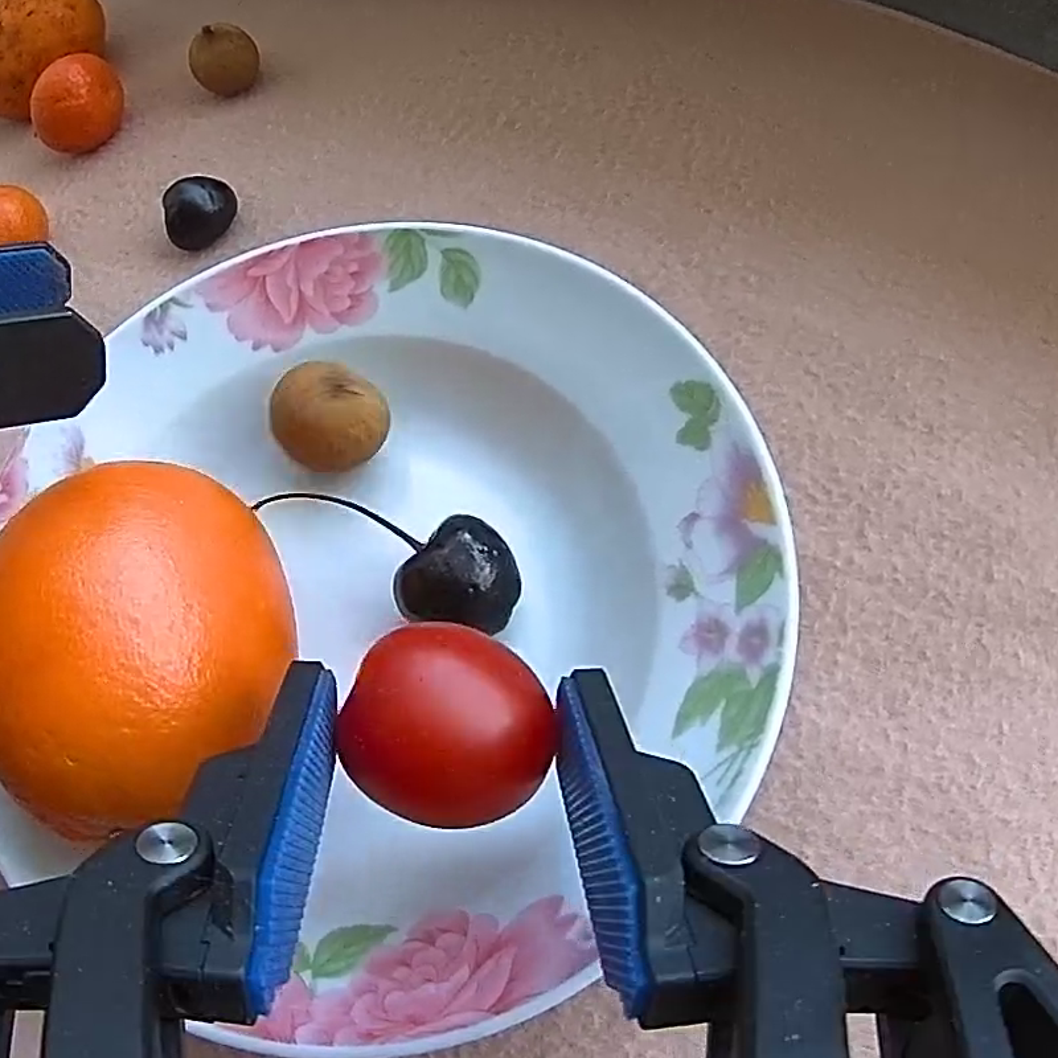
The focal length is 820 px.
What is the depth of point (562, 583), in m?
0.168
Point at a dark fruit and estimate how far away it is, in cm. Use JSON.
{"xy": [200, 206], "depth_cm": 23.5}
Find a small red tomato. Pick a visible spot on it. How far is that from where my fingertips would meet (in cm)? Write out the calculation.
Where the fingertips would meet: at (444, 708), depth ≈ 12.9 cm
Small red tomato: at (442, 725), depth ≈ 11.1 cm
Ahead = object depth - fingertip depth = 11.1 - 12.9 = -1.8 cm
Right of the fingertips ≈ 0.0 cm
Down from the fingertips ≈ -0.3 cm
Straight-line distance = √(ahead² + right² + down²) = √((-1.8)² + 0.0² + (-0.3)²) = 1.8 cm
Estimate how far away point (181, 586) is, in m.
0.126
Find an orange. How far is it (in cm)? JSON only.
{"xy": [126, 624], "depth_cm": 11.9}
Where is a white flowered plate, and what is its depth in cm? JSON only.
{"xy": [560, 409], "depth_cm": 17.6}
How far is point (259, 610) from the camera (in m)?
0.135
